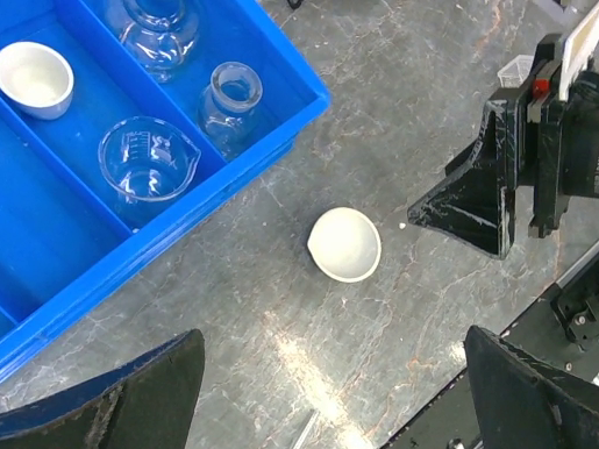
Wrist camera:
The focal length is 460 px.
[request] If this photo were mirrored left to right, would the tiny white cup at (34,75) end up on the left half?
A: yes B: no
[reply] B
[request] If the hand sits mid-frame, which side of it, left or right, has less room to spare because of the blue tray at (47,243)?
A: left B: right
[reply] A
